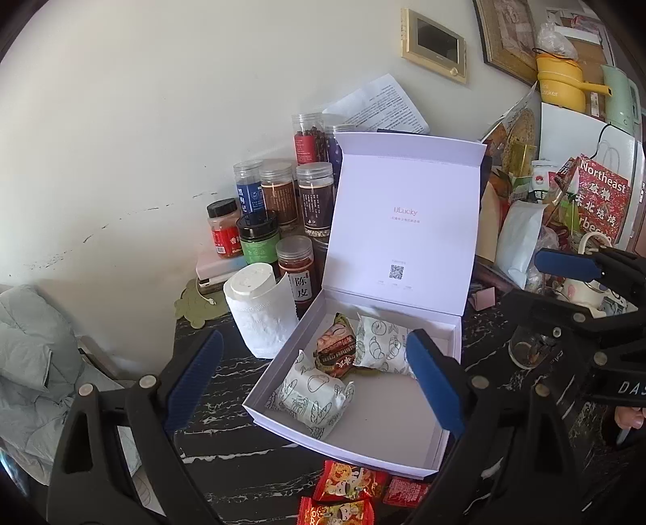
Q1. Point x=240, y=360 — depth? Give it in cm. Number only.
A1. 35.4

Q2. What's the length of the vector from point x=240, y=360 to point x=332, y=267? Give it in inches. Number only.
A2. 8.1

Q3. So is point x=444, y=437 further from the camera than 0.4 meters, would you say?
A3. no

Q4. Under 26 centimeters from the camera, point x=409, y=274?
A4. no

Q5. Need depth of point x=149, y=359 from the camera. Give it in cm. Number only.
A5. 60.6

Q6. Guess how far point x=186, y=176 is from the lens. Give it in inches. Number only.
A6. 16.8

